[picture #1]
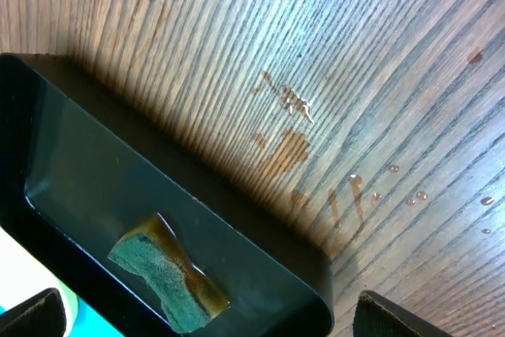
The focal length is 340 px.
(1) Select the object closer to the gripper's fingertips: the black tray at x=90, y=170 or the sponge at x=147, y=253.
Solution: The sponge.
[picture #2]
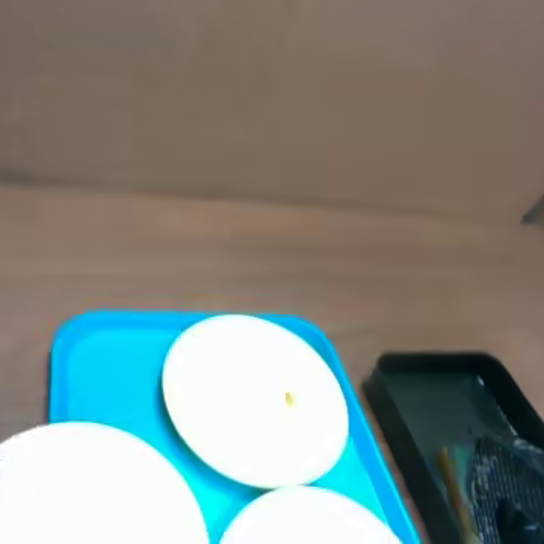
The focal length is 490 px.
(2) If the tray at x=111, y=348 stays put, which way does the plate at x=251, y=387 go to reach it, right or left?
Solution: Left.
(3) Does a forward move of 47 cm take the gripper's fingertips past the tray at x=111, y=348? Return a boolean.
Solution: True
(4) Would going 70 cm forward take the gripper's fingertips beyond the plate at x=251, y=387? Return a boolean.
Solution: True
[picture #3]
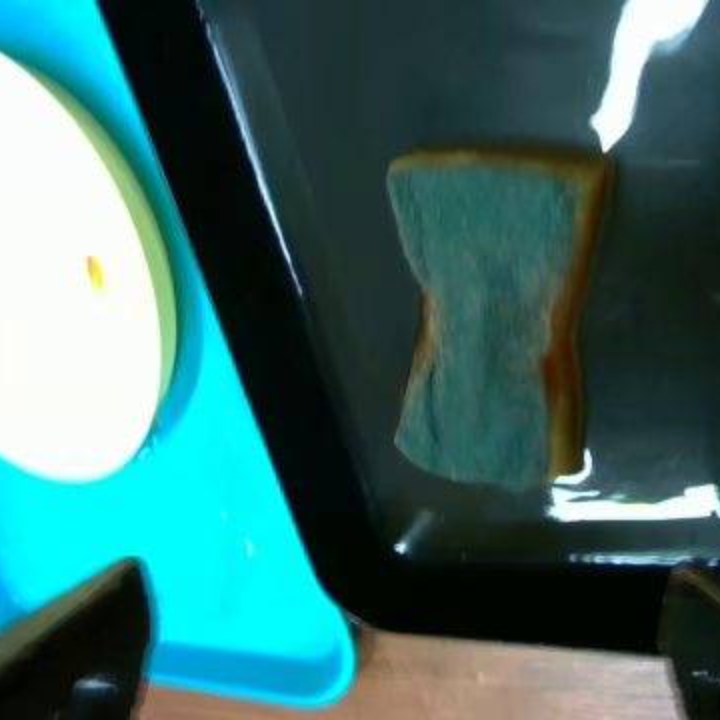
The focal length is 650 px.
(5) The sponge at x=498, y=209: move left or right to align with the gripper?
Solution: Left.
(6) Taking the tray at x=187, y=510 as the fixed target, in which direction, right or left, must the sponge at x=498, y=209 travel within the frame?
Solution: Left.
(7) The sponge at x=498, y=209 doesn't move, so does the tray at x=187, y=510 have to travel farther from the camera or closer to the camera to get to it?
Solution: Closer.
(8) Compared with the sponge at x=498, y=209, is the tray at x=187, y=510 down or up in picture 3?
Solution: Down.
